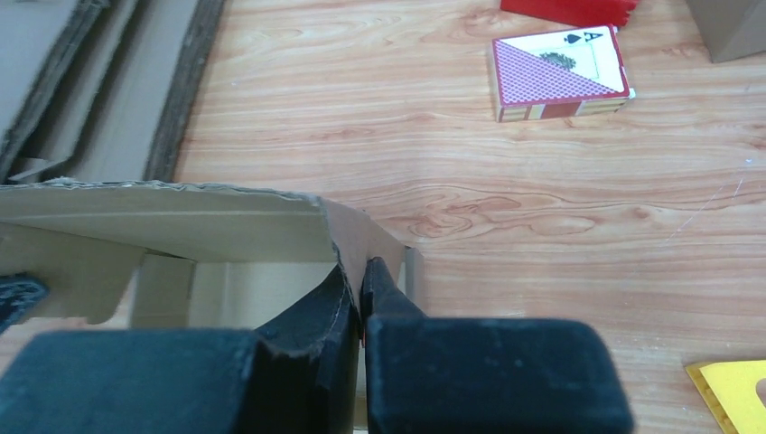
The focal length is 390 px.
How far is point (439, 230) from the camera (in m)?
0.285
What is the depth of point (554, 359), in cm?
3.2
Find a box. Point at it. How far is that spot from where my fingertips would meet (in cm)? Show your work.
Where the fingertips would meet: pixel (363, 261), depth ≈ 14.9 cm
Box: pixel (556, 71), depth ≈ 28.8 cm
Ahead = object depth - fingertip depth = 28.8 - 14.9 = 13.9 cm
Right of the fingertips ≈ 13.9 cm
Down from the fingertips ≈ -12.5 cm
Total distance = √(ahead² + right² + down²) = √(13.9² + 13.9² + (-12.5)²) = 23.3 cm
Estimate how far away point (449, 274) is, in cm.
27.4
